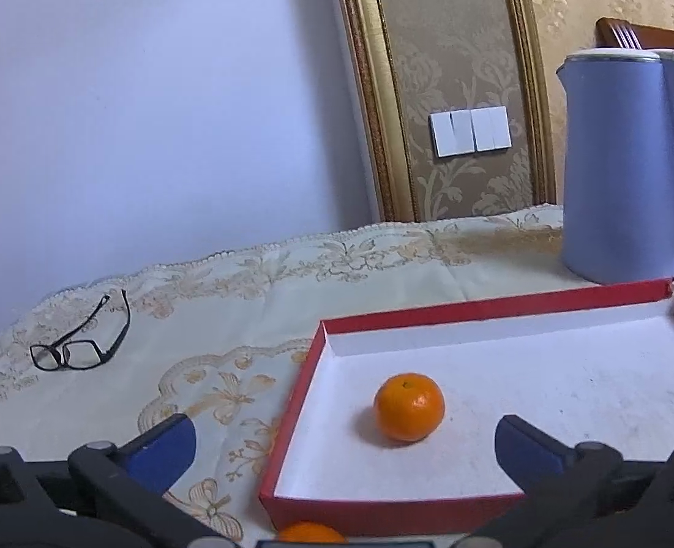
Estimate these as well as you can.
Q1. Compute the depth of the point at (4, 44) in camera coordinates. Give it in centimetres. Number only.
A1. 75.5

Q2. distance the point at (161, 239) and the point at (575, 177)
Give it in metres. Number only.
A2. 0.838

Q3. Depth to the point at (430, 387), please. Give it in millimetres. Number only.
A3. 265

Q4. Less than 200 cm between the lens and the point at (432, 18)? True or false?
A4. True.

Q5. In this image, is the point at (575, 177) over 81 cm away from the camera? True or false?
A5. False.

